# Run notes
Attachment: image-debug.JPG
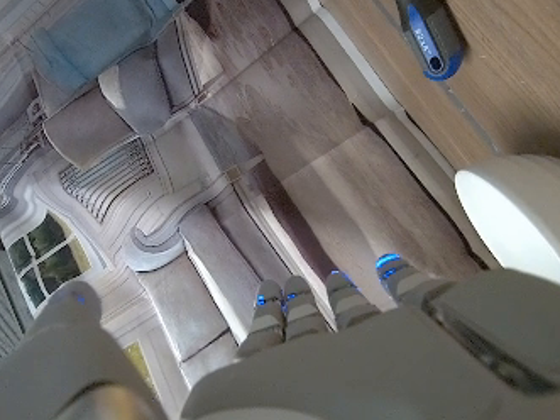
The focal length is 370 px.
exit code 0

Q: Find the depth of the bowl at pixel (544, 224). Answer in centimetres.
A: 26.7
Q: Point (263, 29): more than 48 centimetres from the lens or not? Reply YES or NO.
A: YES
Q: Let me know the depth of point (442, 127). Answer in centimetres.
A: 52.7
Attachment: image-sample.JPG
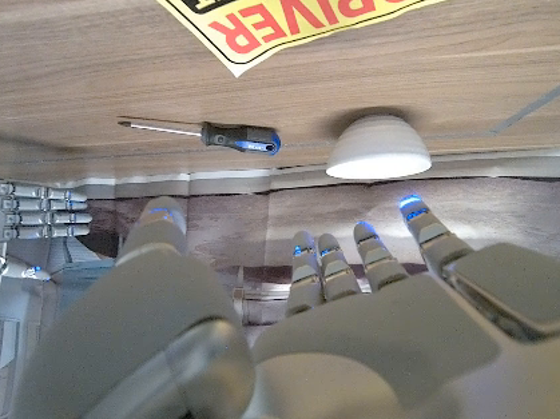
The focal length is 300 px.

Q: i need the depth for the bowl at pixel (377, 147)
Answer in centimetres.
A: 35.0
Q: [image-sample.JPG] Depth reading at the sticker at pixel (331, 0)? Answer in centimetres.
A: 19.3
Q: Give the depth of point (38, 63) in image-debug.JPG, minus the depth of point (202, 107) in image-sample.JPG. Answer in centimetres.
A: 51.3
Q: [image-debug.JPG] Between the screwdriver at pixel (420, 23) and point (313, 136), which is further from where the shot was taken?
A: point (313, 136)
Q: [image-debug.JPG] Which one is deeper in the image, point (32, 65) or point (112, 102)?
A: point (32, 65)
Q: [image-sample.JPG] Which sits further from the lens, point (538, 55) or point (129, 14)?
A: point (538, 55)
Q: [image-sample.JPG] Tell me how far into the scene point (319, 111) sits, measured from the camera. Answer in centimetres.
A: 37.9
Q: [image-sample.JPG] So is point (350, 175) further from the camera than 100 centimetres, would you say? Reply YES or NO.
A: NO
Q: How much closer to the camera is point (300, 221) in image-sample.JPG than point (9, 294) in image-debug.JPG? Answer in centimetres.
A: 86.3
